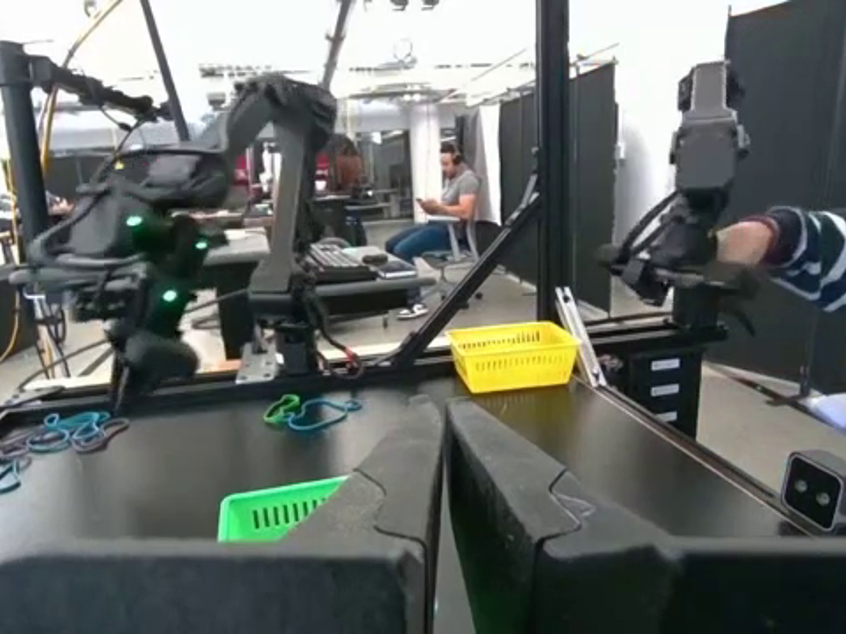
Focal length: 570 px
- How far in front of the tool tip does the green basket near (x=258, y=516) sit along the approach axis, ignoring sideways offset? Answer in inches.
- Around 9 in forward.
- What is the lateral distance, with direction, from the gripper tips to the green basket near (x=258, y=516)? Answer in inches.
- About 4 in left.
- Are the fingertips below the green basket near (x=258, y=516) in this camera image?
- No.
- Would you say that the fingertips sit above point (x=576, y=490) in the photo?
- Yes.
